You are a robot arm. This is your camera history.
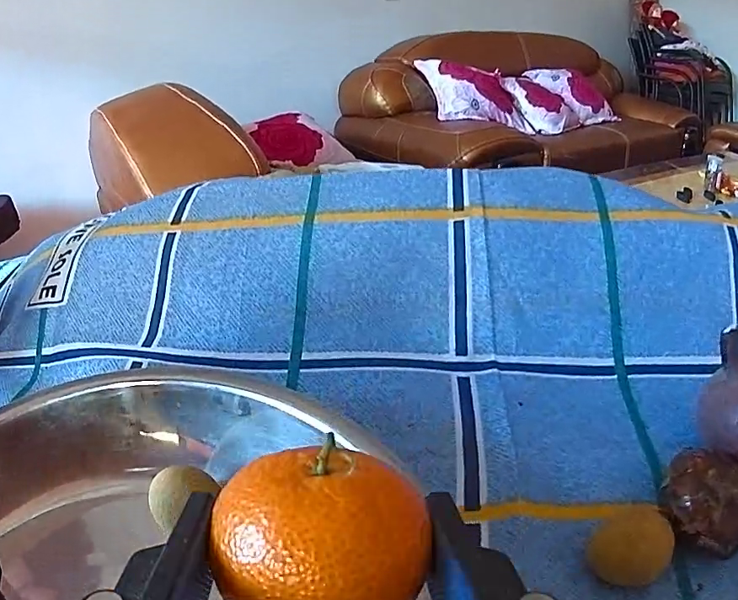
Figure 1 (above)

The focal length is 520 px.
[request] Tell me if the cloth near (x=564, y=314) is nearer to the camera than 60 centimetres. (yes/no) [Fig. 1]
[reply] yes
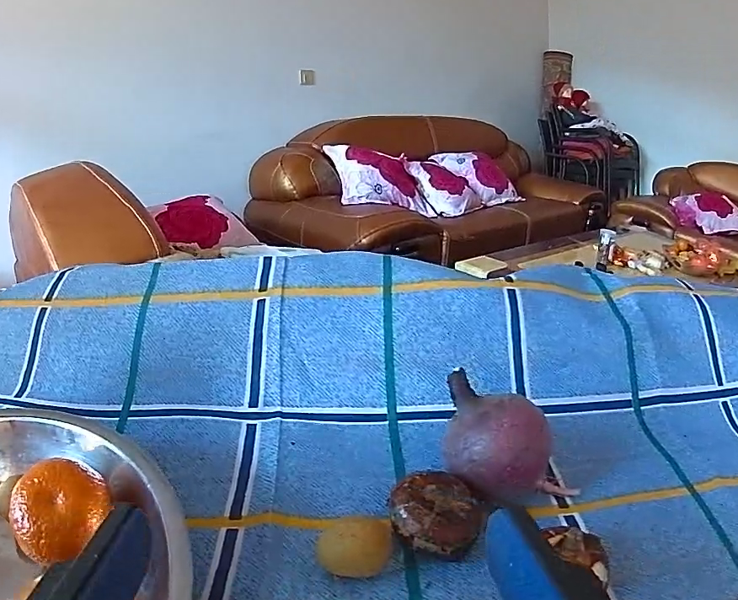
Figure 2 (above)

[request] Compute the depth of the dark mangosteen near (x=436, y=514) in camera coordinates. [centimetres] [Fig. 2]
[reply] 19.0 centimetres
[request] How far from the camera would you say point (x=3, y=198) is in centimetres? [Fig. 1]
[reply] 151.9 centimetres
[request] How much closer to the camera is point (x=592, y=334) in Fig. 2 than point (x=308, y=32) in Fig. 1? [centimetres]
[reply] 199.8 centimetres
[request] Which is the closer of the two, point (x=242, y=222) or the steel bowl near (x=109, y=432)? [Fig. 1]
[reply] the steel bowl near (x=109, y=432)
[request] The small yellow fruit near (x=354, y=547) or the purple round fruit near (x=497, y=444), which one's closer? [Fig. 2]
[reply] the small yellow fruit
